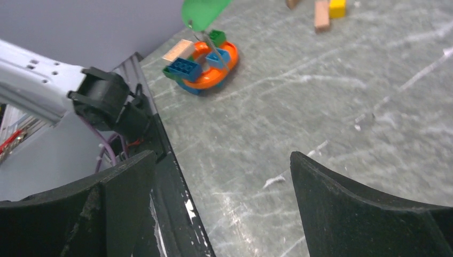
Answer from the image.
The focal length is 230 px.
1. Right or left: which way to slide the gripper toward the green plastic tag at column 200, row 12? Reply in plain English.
Left, judging by the image.
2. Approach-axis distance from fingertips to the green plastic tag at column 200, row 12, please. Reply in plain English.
Still 7.3 cm.
